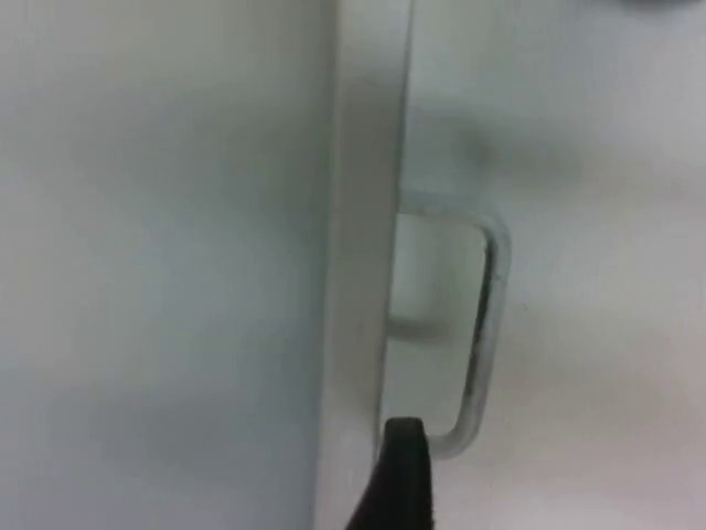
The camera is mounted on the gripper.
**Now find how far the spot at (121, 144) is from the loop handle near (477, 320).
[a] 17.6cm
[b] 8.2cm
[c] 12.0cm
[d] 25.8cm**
[c]

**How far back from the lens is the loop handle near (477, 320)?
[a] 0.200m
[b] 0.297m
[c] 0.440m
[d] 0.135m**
[a]

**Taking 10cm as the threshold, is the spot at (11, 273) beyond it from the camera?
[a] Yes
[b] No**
[a]

